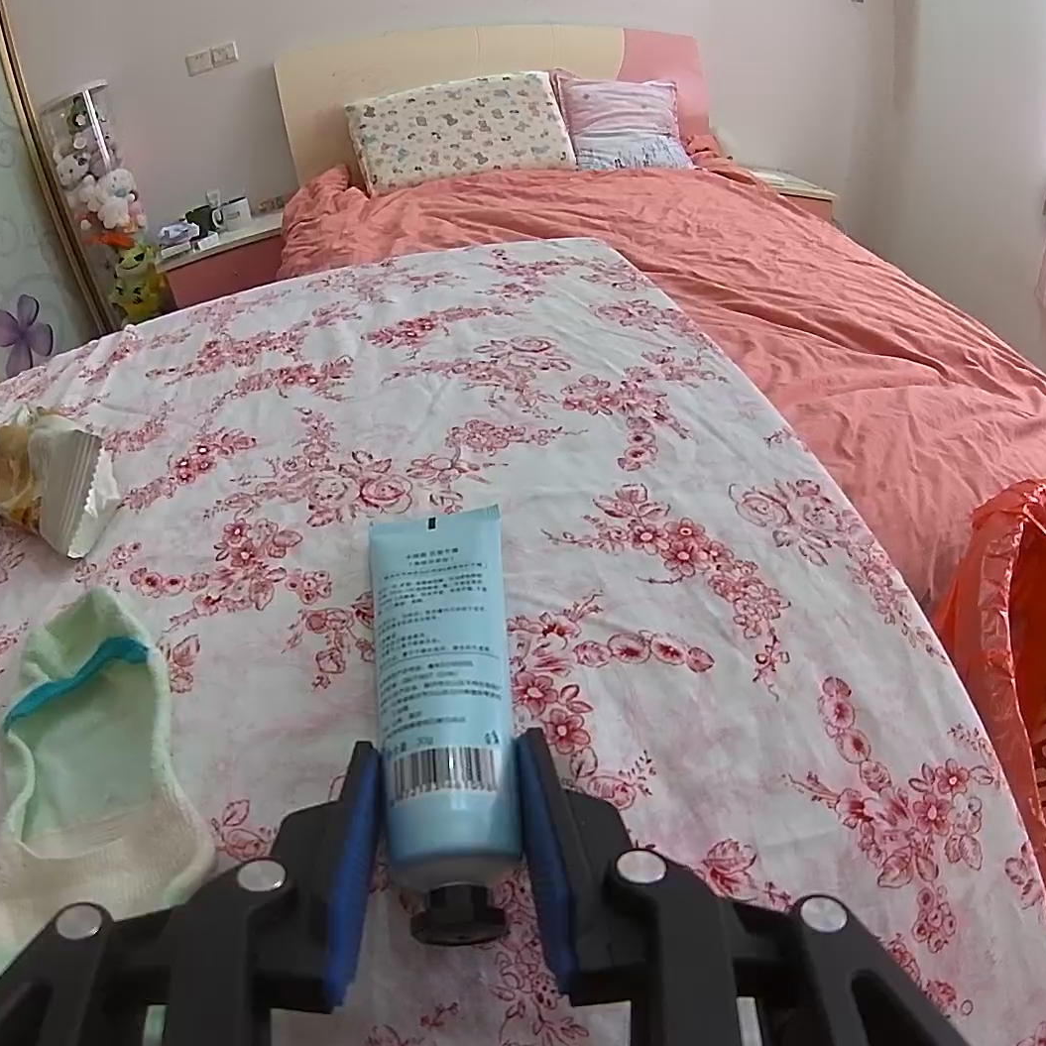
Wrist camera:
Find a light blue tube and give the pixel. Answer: (445, 682)
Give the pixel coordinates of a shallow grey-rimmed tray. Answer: No shallow grey-rimmed tray in view.
